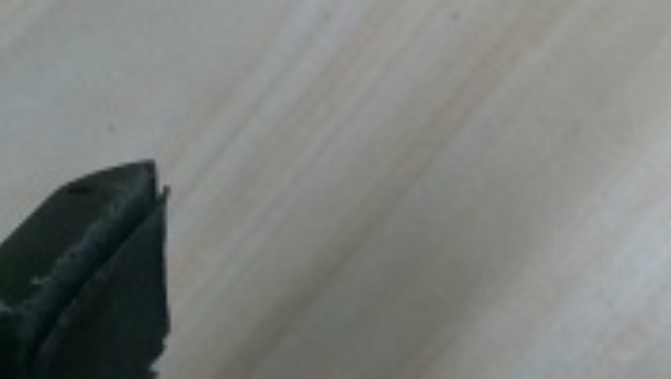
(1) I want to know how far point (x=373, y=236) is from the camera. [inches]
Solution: 6.3in.
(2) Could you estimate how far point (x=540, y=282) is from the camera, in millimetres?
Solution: 160mm.
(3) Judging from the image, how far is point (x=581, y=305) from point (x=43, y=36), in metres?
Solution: 0.118m.
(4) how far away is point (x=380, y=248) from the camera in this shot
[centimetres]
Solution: 16.0cm.
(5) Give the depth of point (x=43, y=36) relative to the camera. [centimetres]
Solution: 16.4cm.
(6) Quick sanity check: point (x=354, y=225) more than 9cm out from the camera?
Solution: Yes.
